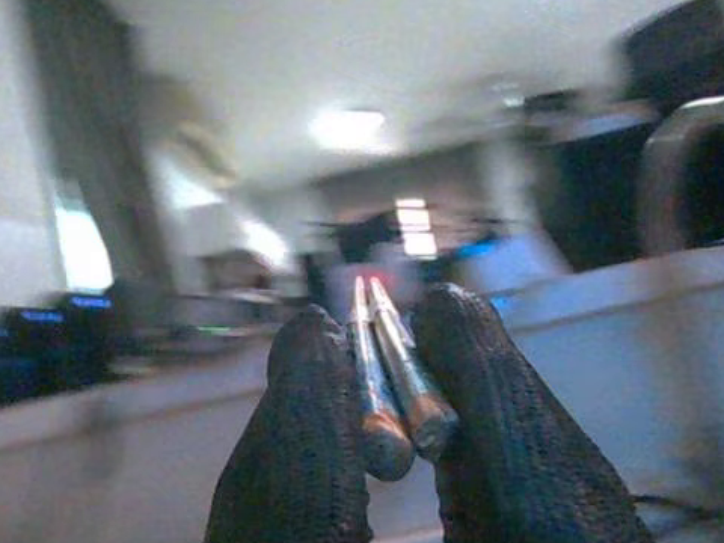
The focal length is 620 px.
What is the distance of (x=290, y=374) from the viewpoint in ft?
0.251

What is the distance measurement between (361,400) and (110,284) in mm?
643

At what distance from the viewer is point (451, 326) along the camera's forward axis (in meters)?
0.084

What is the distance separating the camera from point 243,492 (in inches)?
2.42

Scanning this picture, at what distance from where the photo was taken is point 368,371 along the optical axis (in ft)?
0.285

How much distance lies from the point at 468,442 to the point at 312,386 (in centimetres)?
1.9

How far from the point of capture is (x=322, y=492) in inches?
2.39

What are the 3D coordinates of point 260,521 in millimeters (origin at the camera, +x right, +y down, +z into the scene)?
(-10, 25, 58)

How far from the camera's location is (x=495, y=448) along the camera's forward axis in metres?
0.066

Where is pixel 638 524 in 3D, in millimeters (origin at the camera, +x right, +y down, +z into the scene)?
(28, 26, 62)

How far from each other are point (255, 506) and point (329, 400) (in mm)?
16

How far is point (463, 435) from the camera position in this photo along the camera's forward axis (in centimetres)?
7.2

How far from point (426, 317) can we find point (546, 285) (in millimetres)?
487

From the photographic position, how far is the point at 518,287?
549 mm

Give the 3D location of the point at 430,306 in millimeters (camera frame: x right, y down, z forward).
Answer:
(10, 5, 90)

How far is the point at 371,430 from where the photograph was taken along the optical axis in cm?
7.5
